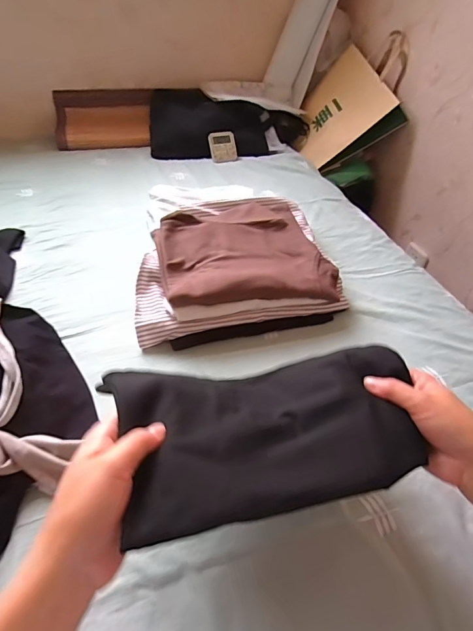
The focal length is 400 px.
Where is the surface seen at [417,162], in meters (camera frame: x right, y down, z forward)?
(0.512, -0.432, 1.124)

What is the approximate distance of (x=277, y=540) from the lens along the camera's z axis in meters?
0.44

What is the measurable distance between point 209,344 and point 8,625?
44.4cm

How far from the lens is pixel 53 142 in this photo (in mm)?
1181

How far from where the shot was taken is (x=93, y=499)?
0.823 feet

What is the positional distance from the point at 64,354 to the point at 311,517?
0.40 meters

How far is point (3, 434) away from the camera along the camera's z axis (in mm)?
444

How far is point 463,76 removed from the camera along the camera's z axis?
0.94m

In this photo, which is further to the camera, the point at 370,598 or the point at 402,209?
the point at 402,209

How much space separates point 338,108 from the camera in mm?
1219

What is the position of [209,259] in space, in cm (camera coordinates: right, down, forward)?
(-4.6, -9.4, 67.0)

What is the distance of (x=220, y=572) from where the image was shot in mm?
401

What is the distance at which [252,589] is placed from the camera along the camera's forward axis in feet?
1.32

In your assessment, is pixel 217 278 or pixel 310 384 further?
pixel 217 278

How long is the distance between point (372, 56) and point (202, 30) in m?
0.54

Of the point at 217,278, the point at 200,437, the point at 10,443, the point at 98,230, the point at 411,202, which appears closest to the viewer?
the point at 200,437

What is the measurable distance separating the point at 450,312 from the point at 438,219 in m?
0.51

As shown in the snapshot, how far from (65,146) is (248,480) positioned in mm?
1194

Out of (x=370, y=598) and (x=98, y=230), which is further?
(x=98, y=230)

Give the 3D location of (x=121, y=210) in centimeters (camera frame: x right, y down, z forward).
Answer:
(-25.5, -23.4, 88.2)

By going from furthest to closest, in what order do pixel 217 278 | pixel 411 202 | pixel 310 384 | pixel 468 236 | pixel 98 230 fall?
pixel 411 202, pixel 468 236, pixel 98 230, pixel 217 278, pixel 310 384

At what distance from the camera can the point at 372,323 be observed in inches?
26.92

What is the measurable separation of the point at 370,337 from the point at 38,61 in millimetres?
1307
